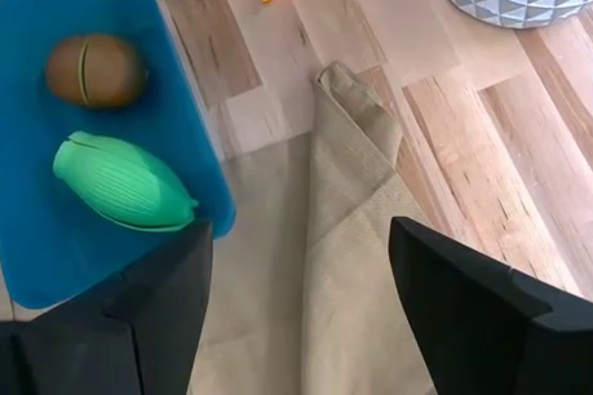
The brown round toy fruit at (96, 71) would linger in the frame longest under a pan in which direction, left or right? left
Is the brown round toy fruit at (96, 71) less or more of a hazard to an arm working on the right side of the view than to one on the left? less
